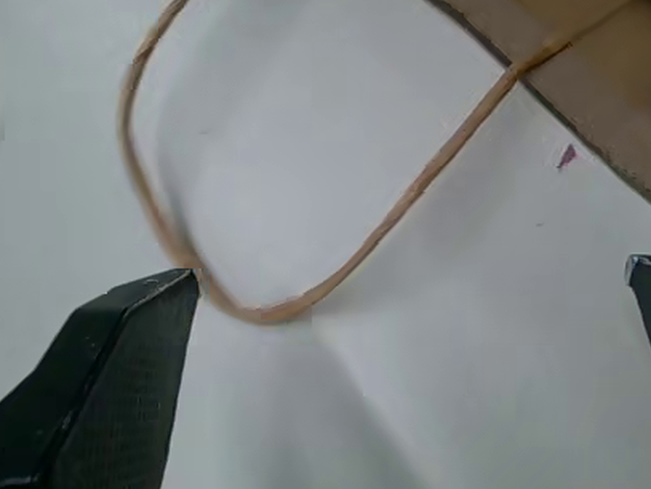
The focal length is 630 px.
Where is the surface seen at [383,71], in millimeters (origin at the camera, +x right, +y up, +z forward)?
(15, 45, 159)

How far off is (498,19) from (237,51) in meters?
0.07

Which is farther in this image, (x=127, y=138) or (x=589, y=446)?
(x=127, y=138)

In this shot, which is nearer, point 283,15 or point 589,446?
point 589,446

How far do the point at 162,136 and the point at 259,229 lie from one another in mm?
39

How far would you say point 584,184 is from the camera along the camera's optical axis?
138 mm

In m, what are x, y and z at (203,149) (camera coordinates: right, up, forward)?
(-0.031, 0.025, 0.163)

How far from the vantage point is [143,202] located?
161mm

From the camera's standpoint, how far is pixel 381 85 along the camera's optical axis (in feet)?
0.52

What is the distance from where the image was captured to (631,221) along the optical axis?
134 millimetres

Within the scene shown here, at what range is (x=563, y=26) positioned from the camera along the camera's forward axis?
15.3 centimetres

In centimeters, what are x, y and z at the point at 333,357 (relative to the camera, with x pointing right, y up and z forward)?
(0.2, -2.5, 13.9)

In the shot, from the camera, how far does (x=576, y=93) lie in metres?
0.15

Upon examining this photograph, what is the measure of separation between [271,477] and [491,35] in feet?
0.38

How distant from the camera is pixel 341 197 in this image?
0.15 metres

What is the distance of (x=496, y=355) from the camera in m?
0.13

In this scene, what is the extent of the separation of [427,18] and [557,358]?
0.302ft

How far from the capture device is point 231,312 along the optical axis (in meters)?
0.15

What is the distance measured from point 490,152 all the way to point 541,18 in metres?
0.04

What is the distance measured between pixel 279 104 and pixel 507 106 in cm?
5.8
